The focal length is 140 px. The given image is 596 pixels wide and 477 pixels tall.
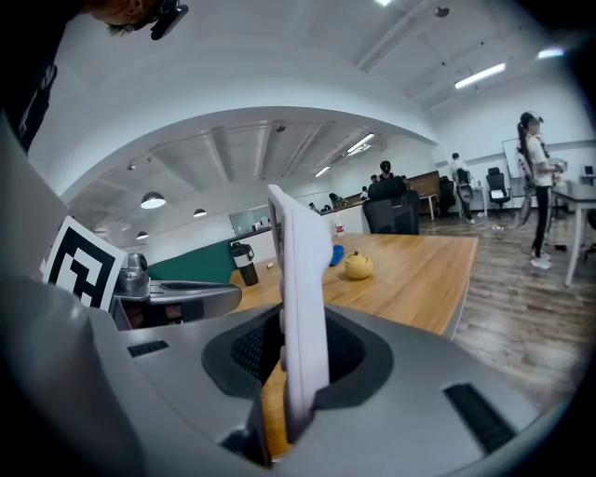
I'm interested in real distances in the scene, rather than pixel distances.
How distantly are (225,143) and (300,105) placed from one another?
10.205ft

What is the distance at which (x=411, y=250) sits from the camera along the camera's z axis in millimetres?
511

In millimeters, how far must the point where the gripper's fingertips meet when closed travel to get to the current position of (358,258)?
400

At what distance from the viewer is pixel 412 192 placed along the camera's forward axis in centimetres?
94.7

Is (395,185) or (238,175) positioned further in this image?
(238,175)

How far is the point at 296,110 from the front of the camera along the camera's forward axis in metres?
1.179

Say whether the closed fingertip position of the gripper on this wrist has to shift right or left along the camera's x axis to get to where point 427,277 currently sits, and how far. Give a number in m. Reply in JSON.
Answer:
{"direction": "right", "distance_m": 0.377}

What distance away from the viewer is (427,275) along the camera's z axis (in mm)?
320

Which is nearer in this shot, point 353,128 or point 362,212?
point 362,212

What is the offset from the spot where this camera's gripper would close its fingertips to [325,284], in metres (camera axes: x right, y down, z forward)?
(0.099, 0.119, 0.369)

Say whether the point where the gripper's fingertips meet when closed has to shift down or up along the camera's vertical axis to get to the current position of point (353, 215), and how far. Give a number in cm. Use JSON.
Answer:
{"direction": "up", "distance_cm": 24.0}

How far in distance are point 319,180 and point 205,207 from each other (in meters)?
5.062

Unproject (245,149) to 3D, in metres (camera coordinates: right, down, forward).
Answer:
(-1.649, -2.649, 3.802)

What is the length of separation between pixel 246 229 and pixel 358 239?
554.8 cm

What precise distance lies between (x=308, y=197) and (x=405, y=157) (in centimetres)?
395.7

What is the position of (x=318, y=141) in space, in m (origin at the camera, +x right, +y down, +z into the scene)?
(0.605, -3.015, 3.999)

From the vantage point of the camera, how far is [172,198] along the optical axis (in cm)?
457.1

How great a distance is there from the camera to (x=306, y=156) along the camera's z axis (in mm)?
5010

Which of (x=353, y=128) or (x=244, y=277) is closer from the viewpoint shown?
(x=244, y=277)

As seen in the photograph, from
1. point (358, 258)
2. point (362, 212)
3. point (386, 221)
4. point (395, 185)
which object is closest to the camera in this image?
point (358, 258)

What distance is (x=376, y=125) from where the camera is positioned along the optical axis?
1.670 metres

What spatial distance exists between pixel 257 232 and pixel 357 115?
1886 mm

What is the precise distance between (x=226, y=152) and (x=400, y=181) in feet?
14.742

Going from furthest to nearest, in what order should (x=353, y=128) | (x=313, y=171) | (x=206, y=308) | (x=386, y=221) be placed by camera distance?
(x=313, y=171)
(x=353, y=128)
(x=386, y=221)
(x=206, y=308)

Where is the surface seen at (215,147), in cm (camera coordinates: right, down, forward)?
(-227.4, -239.9, 315.6)

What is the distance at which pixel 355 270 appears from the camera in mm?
435

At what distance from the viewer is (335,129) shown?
3.498 m
